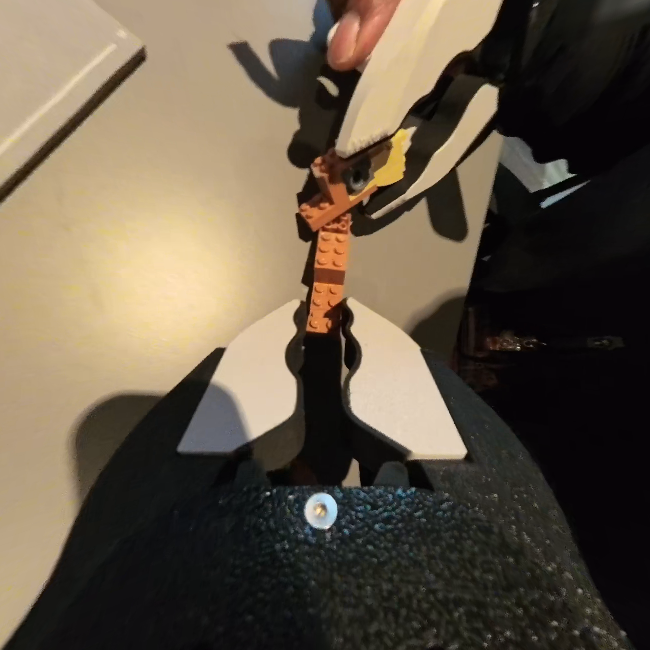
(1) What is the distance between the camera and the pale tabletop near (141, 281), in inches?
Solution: 4.5 in
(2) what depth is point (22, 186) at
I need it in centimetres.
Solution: 9.9 cm
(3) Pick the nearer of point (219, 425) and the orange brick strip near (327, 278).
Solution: point (219, 425)
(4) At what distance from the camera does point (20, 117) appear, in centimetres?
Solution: 9.8 cm
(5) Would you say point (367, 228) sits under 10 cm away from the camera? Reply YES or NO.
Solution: NO
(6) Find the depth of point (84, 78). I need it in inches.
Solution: 4.2 in
